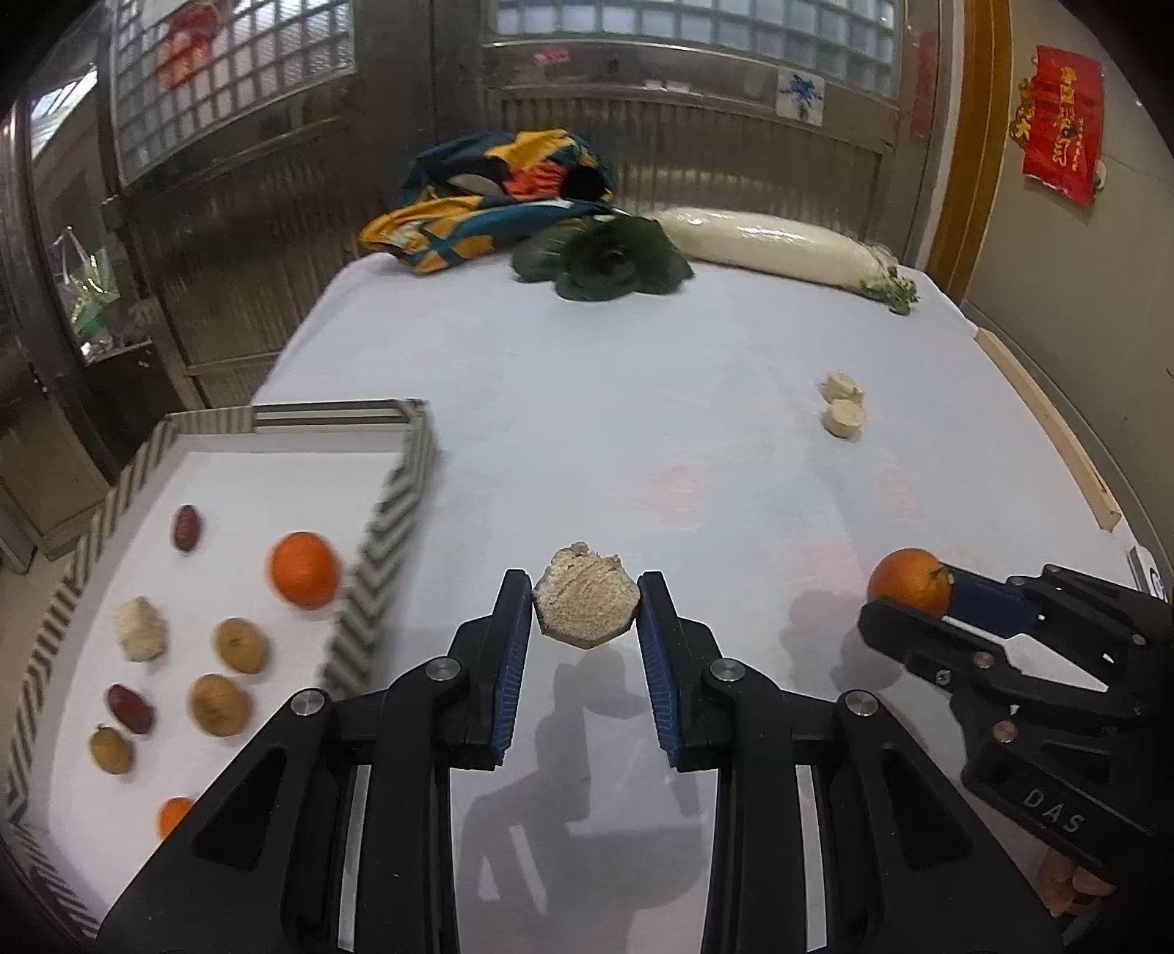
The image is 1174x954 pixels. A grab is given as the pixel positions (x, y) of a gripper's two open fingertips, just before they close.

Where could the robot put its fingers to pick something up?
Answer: [[211, 632], [301, 687]]

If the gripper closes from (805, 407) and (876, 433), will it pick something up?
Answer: Yes

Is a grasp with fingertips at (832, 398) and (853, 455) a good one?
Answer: No

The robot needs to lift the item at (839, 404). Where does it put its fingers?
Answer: [[803, 419], [875, 426]]

